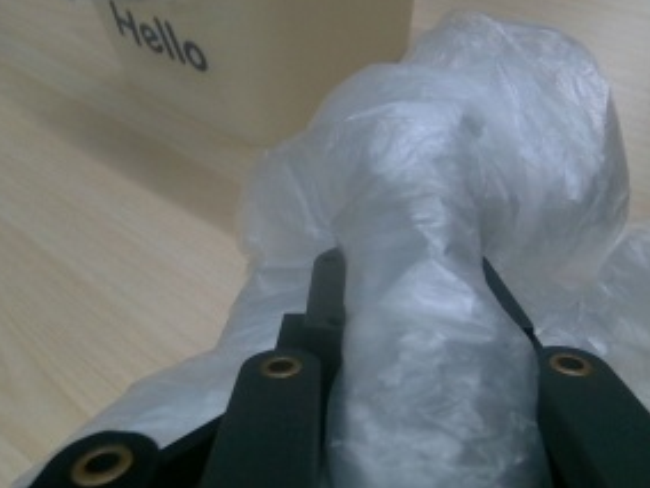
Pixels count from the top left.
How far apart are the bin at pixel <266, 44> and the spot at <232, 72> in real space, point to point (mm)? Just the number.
23

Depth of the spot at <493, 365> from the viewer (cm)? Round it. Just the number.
7

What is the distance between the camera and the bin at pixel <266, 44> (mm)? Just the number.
220

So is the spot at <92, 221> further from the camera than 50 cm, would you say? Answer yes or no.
no

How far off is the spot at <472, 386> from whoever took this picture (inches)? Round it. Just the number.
3

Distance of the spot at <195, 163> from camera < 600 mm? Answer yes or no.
yes

